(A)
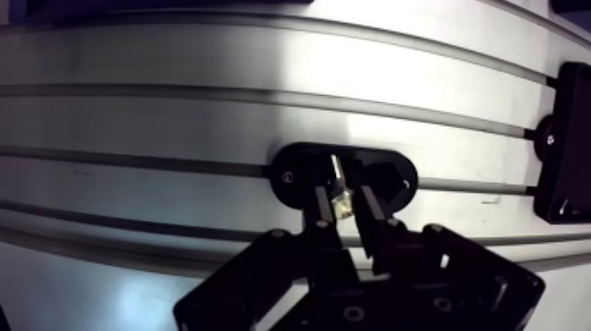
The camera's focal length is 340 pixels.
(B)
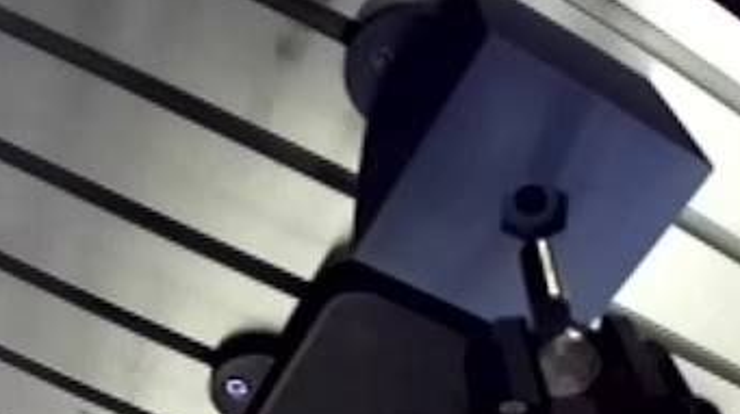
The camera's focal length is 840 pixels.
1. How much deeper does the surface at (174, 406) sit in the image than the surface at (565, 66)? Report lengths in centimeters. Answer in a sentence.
The surface at (174, 406) is farther by 14.2 cm.
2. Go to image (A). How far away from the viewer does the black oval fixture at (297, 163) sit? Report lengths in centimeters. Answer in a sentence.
The depth is 21.9 cm.
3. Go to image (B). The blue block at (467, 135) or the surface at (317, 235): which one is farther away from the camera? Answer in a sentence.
The surface at (317, 235) is further.
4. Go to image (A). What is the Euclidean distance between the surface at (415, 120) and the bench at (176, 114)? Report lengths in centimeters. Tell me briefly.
About 16.7 cm, straight-line.
